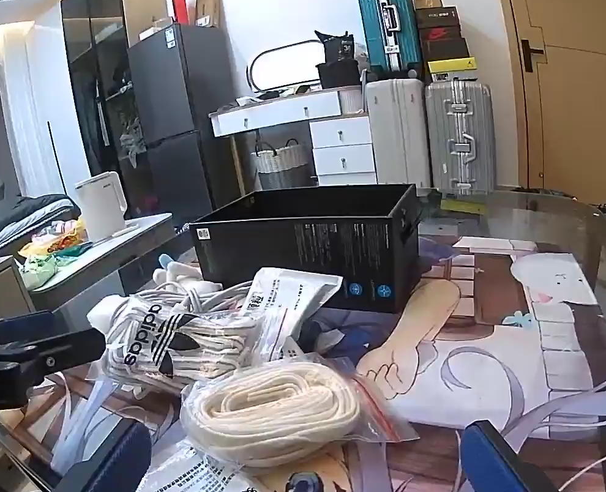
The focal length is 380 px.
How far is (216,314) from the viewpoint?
0.231 m

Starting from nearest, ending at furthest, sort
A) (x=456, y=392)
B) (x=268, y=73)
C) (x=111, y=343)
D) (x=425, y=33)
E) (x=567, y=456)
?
1. (x=567, y=456)
2. (x=456, y=392)
3. (x=111, y=343)
4. (x=425, y=33)
5. (x=268, y=73)

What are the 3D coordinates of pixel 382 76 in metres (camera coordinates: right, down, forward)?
(0.413, -0.929, 1.856)

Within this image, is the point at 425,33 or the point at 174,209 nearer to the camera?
the point at 425,33

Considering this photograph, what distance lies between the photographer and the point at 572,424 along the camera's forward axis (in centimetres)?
13.9

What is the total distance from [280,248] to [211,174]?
2.266 meters

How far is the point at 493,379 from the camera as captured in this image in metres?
0.185

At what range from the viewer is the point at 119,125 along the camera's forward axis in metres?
2.651

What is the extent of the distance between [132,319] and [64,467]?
0.346 ft

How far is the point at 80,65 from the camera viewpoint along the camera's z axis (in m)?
2.507

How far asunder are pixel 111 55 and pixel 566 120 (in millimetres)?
3216

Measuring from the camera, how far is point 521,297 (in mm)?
264

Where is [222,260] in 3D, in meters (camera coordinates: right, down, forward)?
(-0.068, 0.012, 0.316)

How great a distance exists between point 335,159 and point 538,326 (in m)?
1.948

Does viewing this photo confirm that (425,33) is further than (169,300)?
Yes

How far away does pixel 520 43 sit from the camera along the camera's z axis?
1.790 meters

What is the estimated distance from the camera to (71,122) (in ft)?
8.999

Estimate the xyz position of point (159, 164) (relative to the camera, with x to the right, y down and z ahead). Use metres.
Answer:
(-1.015, -0.614, 2.529)

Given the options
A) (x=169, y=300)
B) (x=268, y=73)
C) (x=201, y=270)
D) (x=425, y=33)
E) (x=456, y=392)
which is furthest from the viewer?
(x=268, y=73)

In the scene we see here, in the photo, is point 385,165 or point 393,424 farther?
point 385,165

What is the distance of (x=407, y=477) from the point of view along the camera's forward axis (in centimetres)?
13.6

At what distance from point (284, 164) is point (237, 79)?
0.901m

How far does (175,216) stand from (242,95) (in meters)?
1.000
